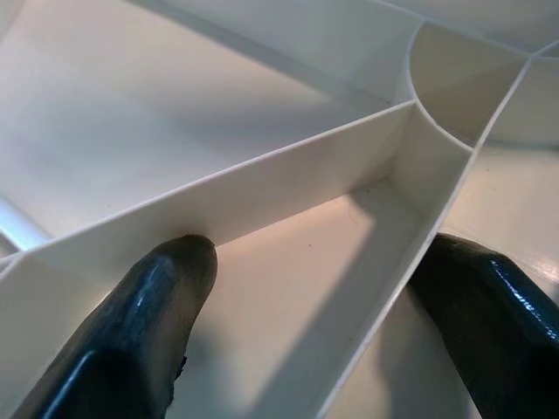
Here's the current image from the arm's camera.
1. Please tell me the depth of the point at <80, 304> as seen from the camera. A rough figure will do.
94 millimeters
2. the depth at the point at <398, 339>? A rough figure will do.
90 millimeters
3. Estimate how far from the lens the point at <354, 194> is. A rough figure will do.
114 millimeters
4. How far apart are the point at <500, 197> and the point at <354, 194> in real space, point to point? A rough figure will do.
44 millimeters
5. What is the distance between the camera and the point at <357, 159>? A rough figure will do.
98 millimeters
